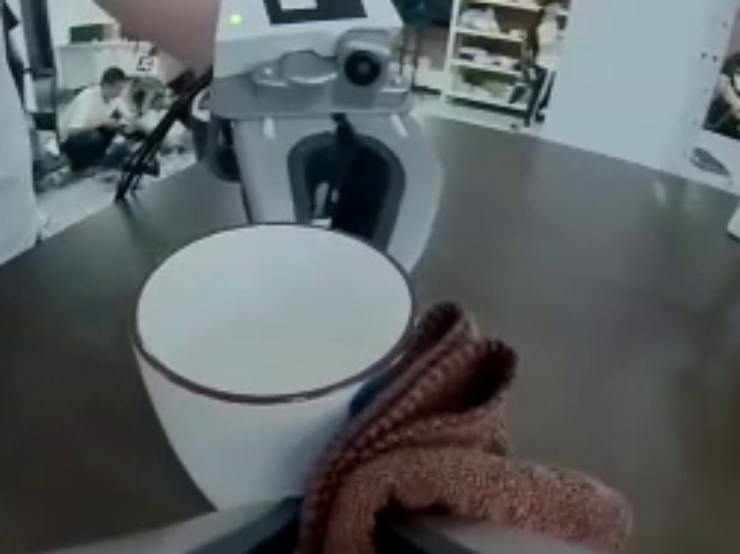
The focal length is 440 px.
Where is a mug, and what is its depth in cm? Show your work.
Pixel: (264, 327)
Endpoints: (175, 450), (338, 231)
Size in pixels = sqrt((338 - 175)**2 + (450 - 231)**2) = 273 px
Real size ~ 7.9 cm
Distance from the camera = focal length * real size / size in pixels = 440 * 7.9 / 273 = 12.7 cm
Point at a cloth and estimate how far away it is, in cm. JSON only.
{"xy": [427, 442], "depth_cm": 8.2}
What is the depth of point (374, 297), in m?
0.122
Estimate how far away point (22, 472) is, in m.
0.155
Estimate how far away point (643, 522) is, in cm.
15.8
